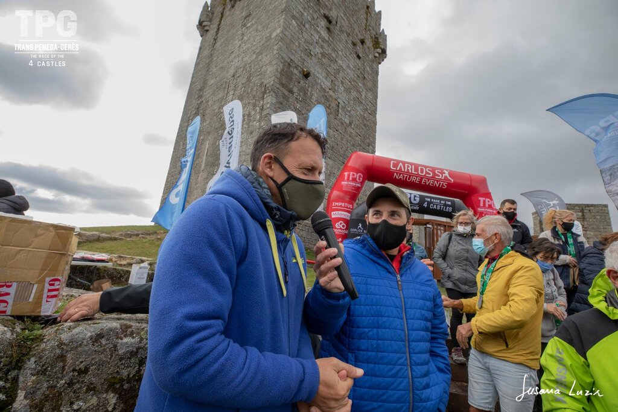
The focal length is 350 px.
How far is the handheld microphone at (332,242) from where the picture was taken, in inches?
36.9 inches

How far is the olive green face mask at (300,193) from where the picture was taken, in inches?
35.4 inches

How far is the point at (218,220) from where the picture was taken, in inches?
29.5 inches

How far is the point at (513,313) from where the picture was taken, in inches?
50.3 inches

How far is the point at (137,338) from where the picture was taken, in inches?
35.2 inches

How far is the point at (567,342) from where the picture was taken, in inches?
39.8 inches

